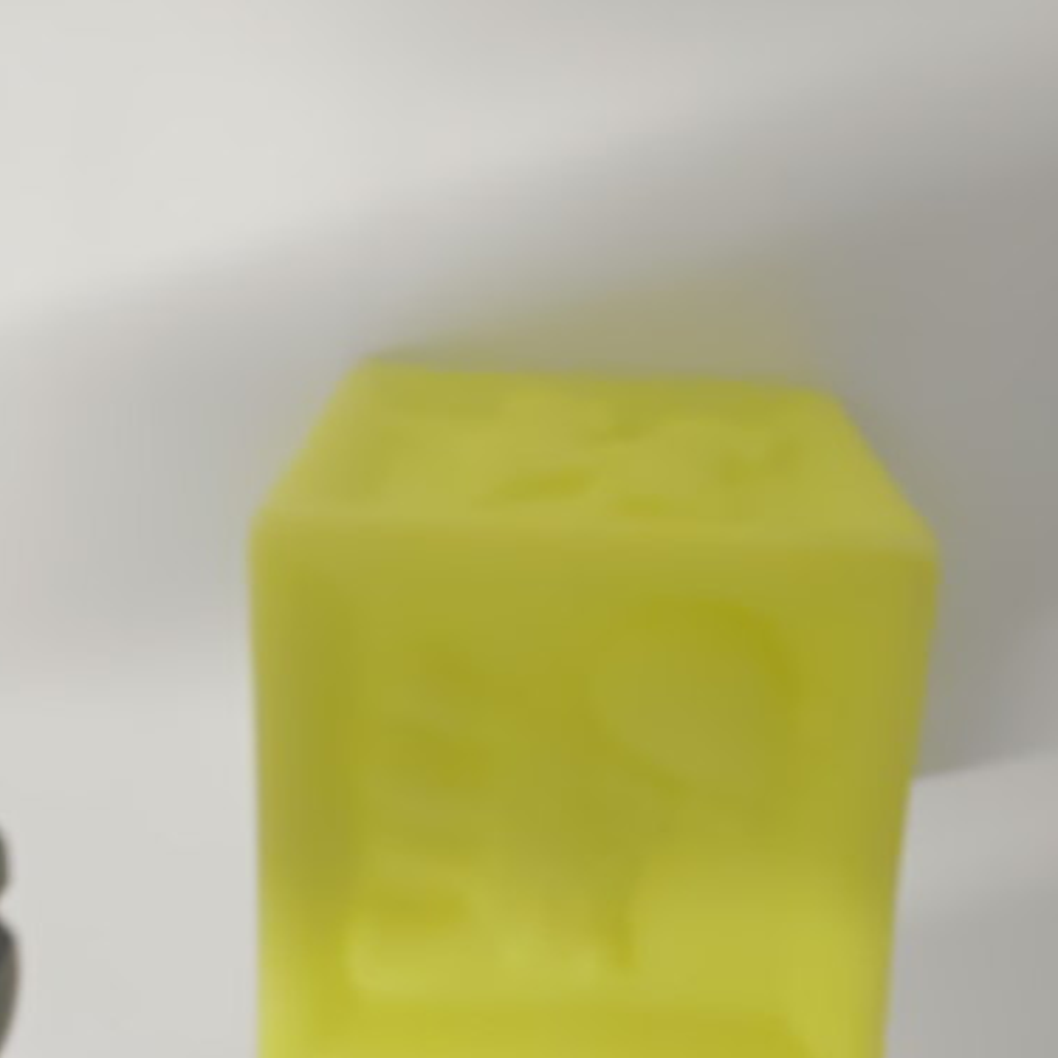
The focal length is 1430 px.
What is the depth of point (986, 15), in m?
0.148
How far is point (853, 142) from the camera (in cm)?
15.2
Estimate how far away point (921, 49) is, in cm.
14.9
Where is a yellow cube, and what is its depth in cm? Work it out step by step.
Pixel: (591, 627)
Opposite edges: (260, 730), (912, 751)
Size in the image = √((912 − 260)² + (751 − 730)²) = 652 px
True size ≈ 5.3 cm
Distance from the camera = focal length × true size / size in the image = 1430 × 5.3 / 652 = 11.6 cm
